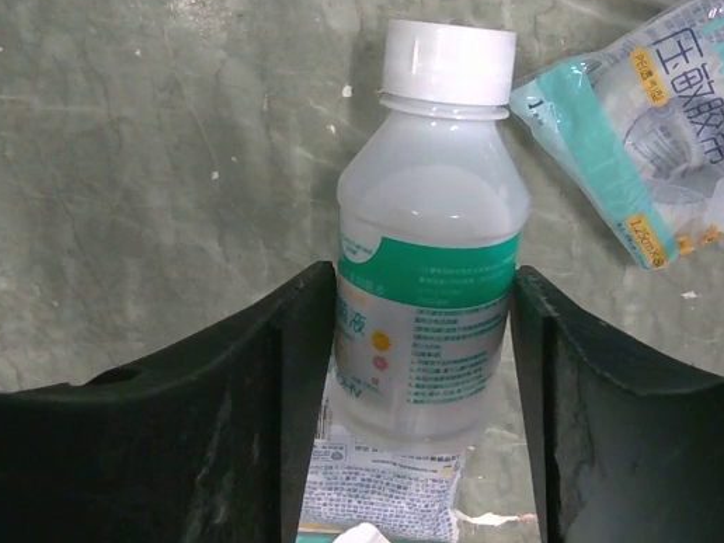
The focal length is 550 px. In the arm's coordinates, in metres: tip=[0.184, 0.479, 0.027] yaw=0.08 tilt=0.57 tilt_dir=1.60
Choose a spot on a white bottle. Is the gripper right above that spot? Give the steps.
White bottle: at (431, 195)
Spot straight below the gripper: (432, 267)
Gap right in the picture ≈ -0.001 m
Gap up in the picture ≈ 0.029 m
Picture right, in the arm's axes = (cos(yaw), sin(yaw)) = (cos(0.08), sin(0.08)) = (0.997, 0.080)
Picture up, in the arm's axes = (-sin(yaw), cos(yaw)) = (-0.080, 0.997)
Move = gap right · picture right + gap up · picture up = -0.001 · (0.997, 0.080) + 0.029 · (-0.080, 0.997) = (-0.003, 0.029) m
New position = tip + move = (0.184, 0.479) + (-0.003, 0.029) = (0.181, 0.508) m
Length of the move = √((-0.003)² + 0.029²) = 0.029 m
Lined up (within 0.02 m)? 0.029 ≥ 0.02, so no
